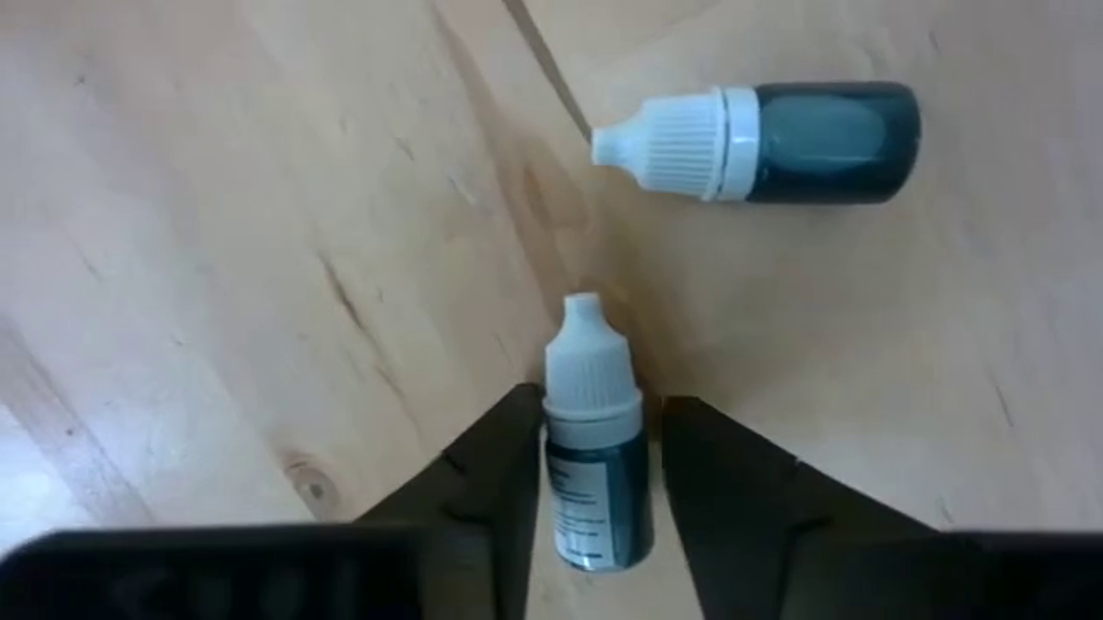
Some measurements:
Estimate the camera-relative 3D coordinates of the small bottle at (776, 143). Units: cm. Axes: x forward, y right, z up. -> (8.2, 3.3, 2.5)
